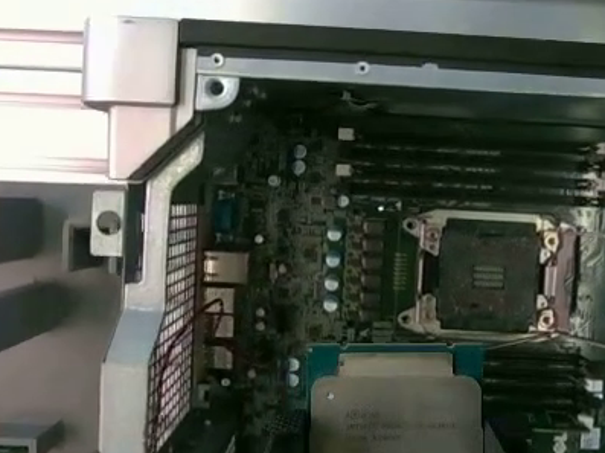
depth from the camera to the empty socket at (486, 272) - 13.8 inches
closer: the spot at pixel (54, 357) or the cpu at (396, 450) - The cpu at (396, 450)
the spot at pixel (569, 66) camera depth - 7.8 inches
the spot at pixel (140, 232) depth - 9.1 inches
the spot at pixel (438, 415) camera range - 5.9 inches
